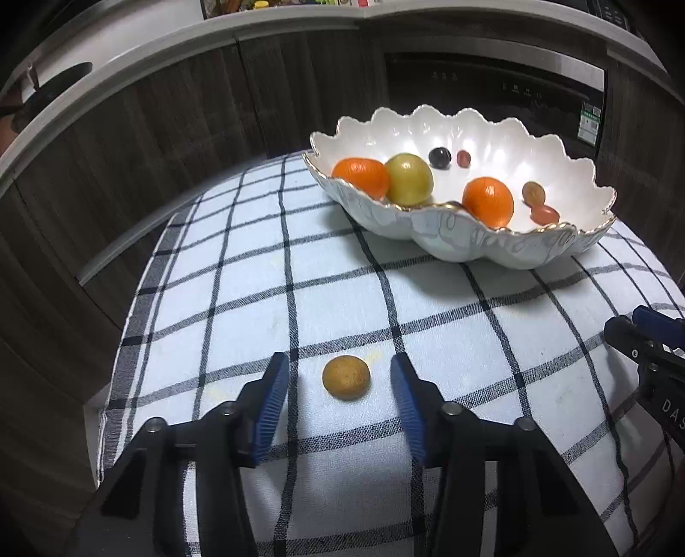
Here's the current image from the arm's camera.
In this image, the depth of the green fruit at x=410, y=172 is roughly 0.20 m.
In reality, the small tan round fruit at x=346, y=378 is 0.02 m wide.
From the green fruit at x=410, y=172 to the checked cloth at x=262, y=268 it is 0.14 m.
